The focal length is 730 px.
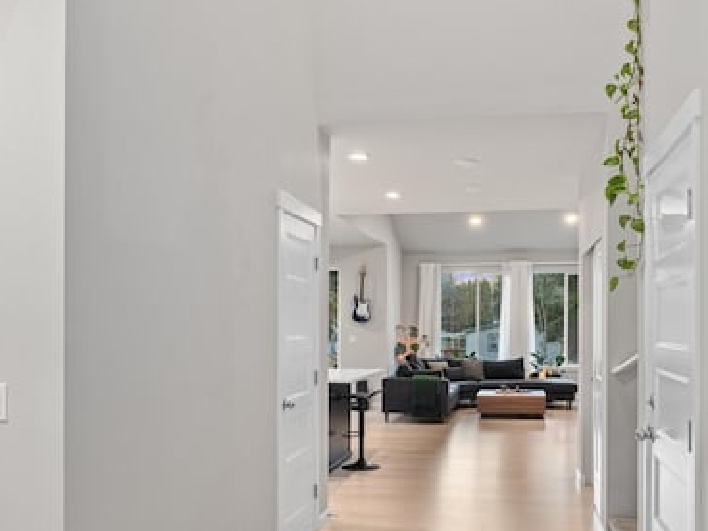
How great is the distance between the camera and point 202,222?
121 inches

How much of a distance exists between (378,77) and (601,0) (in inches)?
54.8

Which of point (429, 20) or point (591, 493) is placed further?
point (591, 493)

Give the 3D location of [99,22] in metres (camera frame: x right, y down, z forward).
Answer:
(-0.79, -0.76, 2.35)

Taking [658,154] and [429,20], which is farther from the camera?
[429,20]

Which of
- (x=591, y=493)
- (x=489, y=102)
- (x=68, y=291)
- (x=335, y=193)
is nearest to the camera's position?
(x=68, y=291)

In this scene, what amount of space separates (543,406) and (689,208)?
811 centimetres

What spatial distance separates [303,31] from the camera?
14.4 feet

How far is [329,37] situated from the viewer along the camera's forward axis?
15.2ft

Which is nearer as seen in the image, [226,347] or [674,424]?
[674,424]

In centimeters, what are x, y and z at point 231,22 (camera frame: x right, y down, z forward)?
(-55, -111, 341)

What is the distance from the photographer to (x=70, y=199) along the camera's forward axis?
7.13ft

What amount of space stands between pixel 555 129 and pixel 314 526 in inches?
119

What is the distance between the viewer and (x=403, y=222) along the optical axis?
39.4ft

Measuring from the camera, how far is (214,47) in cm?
323

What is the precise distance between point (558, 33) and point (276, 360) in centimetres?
251

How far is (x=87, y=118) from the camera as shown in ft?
7.47

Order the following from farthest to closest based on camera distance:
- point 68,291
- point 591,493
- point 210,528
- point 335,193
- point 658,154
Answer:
point 335,193 > point 591,493 > point 210,528 > point 658,154 > point 68,291

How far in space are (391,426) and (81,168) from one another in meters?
7.66

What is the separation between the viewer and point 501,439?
26.9ft

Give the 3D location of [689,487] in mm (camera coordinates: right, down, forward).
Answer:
(1005, 665, 2096)

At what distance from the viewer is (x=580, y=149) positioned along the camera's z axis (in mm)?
5368

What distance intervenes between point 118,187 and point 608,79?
300cm
